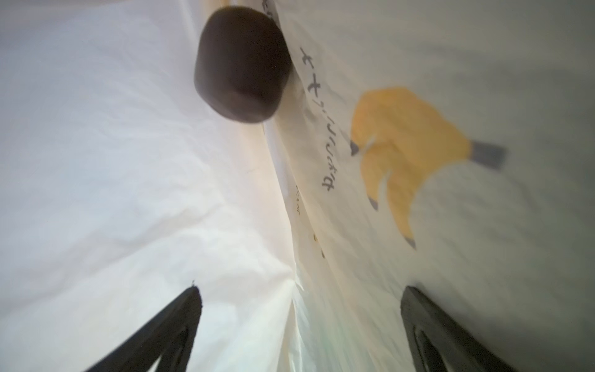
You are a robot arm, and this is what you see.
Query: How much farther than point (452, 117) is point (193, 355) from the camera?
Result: 19.8 centimetres.
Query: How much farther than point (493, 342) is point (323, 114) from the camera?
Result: 4.4 centimetres.
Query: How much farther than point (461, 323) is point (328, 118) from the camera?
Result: 3.2 centimetres.
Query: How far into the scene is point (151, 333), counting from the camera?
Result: 6.6 centimetres.
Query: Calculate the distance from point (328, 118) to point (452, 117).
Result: 5.8 centimetres.
